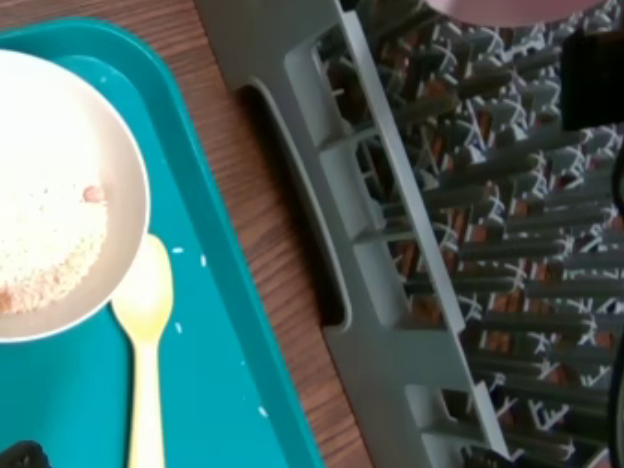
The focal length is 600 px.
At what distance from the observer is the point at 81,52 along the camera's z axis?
0.30 meters

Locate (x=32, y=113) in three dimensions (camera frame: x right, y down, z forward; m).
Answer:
(-0.128, -0.055, 0.265)

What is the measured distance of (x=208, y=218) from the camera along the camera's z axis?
0.33 metres

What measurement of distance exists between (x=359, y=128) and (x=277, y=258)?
10.3 centimetres

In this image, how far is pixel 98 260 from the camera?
28.0cm

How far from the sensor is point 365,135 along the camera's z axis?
0.29 meters

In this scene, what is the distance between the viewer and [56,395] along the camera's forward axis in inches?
11.05

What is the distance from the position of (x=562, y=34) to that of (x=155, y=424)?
0.42 meters

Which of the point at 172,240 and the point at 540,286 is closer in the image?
the point at 172,240

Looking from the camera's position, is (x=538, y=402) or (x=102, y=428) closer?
(x=102, y=428)

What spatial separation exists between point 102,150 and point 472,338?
11.54 inches

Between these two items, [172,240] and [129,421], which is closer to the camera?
[129,421]

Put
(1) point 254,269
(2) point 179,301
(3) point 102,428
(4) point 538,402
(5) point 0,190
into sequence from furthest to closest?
(4) point 538,402
(1) point 254,269
(2) point 179,301
(3) point 102,428
(5) point 0,190

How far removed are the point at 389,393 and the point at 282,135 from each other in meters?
0.16

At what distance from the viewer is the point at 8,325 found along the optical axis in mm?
248

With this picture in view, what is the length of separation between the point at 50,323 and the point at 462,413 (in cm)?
21.8

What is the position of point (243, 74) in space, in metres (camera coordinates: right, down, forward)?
(-0.039, -0.089, 0.336)

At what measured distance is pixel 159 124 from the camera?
320 mm

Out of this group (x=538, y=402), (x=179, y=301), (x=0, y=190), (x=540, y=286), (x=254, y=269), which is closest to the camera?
(x=0, y=190)

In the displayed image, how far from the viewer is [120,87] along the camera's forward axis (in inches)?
12.32

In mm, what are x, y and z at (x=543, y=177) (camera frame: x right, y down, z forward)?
(180, -43, 487)

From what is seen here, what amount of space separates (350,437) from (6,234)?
241 millimetres

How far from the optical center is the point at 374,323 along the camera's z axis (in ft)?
1.10
